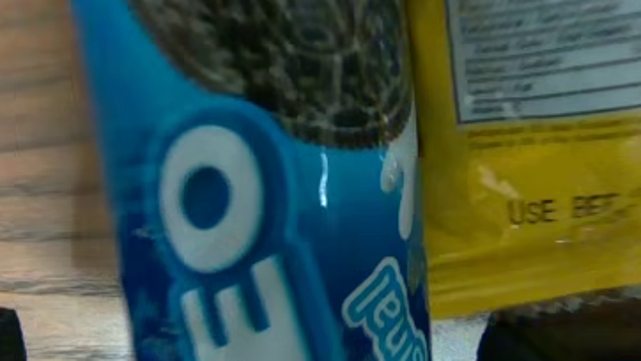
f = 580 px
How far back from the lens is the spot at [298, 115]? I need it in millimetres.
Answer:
63 mm, roughly.
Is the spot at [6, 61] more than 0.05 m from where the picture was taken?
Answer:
Yes
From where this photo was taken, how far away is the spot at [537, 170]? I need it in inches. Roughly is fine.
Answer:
3 in or so.
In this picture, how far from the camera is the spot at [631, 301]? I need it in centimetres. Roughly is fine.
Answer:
Somewhere near 11 cm.
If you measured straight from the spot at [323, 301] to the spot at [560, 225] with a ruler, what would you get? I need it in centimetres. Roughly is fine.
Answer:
Roughly 4 cm in a straight line.
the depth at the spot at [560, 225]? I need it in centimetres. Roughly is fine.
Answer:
9 cm or so.
